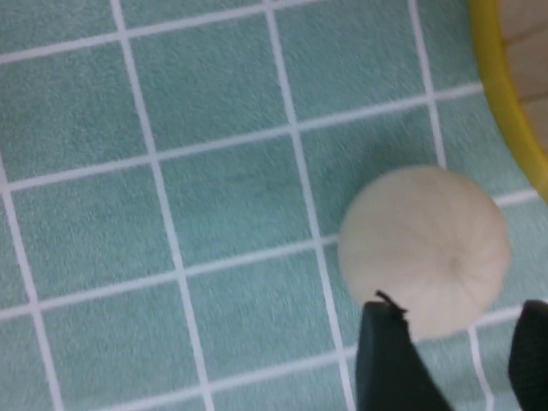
Input: Measured from the camera, is the bun at pixel column 423, row 250 farther than the basket wall at pixel column 502, row 103? Write 1 for yes and 0 for no.
Output: 0
Input: Between pixel column 447, row 280 and pixel column 169, row 256, what's closest to the camera?
Output: pixel column 447, row 280
Input: Could you estimate how far pixel column 428, row 83 is from the camera?
Output: approx. 17.8 centimetres
Input: What is the distance between the camera and pixel column 127, row 375?
Output: approx. 17.0 centimetres
Input: Along the viewing direction, how far away is pixel column 274, row 178?
Output: approx. 17.3 centimetres
Input: Depth to pixel column 51, row 383, please.
Output: approx. 16.7 centimetres
